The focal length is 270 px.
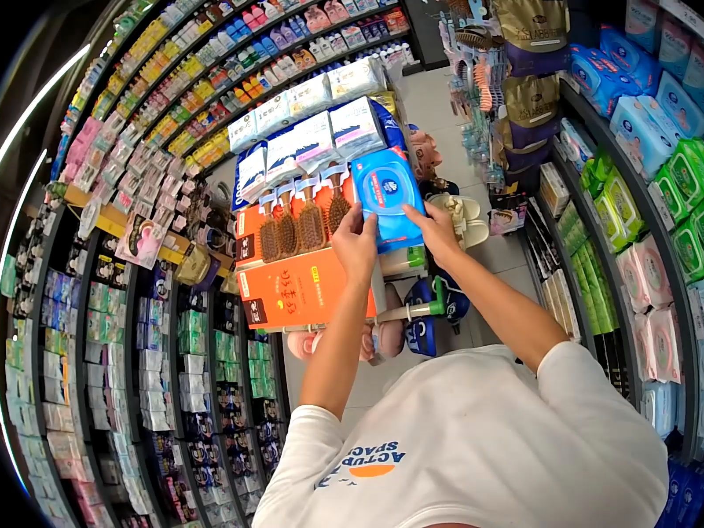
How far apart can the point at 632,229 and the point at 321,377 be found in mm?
750

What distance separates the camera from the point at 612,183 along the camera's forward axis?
1.371 ft

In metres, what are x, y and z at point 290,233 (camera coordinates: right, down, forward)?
(-0.143, -0.070, 0.612)

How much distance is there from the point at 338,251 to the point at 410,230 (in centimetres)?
12.8

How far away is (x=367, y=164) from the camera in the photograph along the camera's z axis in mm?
497

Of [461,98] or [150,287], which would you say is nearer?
[461,98]

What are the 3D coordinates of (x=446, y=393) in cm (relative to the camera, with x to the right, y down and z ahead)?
(13.0, 18.3, 33.2)

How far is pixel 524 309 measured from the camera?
12.20 inches

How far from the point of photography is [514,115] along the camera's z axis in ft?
1.714

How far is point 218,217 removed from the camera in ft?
5.022

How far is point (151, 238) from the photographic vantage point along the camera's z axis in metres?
0.981

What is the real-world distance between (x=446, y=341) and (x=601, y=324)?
32.16 inches

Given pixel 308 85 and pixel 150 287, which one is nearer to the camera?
pixel 308 85

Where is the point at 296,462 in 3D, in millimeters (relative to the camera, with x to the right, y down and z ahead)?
(-75, 240, 261)

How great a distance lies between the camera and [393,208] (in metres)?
0.463

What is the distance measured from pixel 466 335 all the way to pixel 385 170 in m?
1.139

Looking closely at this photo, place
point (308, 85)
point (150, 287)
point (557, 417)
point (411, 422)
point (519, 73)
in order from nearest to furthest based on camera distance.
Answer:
point (557, 417) → point (411, 422) → point (519, 73) → point (308, 85) → point (150, 287)

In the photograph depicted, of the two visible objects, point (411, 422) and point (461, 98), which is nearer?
point (411, 422)

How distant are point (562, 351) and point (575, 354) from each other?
1.8 cm

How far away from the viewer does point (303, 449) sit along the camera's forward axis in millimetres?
278

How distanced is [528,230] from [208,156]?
11.547 feet

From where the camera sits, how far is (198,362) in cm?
117.4

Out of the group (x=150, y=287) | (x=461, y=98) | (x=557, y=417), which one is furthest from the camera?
(x=150, y=287)
